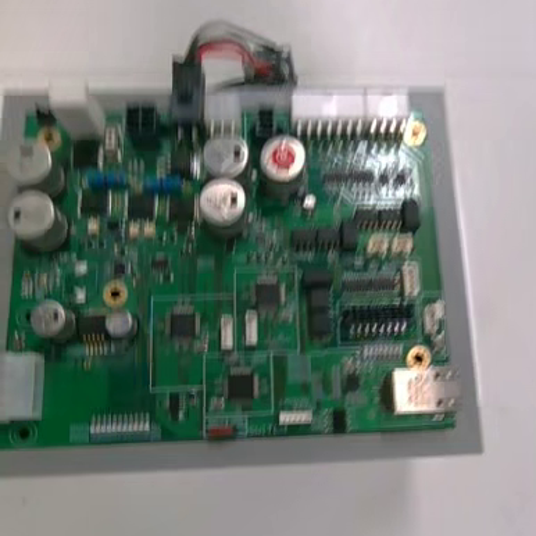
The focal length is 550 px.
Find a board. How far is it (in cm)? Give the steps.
Pixel: (346, 310)
Edges: (219, 129), (230, 437)
Size in pixels = sqrt((230 - 219)^2 + (437 - 129)^2) = 308 px
Physical size: about 12.6 cm
Depth = focal length * physical size / size in pixels = 550 * 12.6 / 308 = 22.5 cm
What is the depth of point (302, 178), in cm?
22.6
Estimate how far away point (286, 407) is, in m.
0.211
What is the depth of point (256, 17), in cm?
42.2
